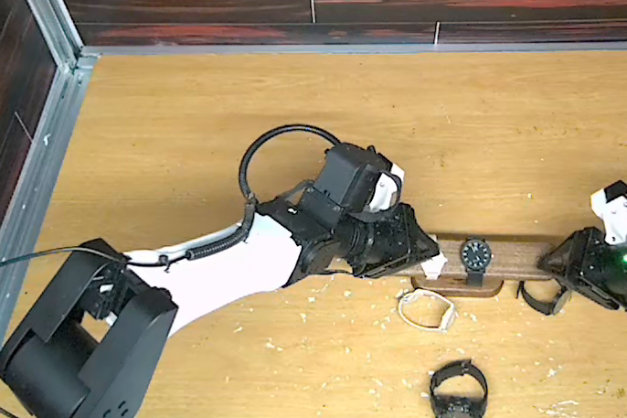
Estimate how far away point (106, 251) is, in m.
0.50
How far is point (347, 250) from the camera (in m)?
0.75
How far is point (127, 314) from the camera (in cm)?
46.5
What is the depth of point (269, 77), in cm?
119.3
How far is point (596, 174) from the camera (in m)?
1.06
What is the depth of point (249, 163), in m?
0.83
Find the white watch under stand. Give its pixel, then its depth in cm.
(449, 319), 88.0 cm
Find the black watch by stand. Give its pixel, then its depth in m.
(522, 290), 0.924 m
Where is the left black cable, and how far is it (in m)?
(269, 129), 0.865 m
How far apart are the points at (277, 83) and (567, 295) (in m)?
0.59
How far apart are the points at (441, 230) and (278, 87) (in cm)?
38.1
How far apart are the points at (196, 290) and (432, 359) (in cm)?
45.9
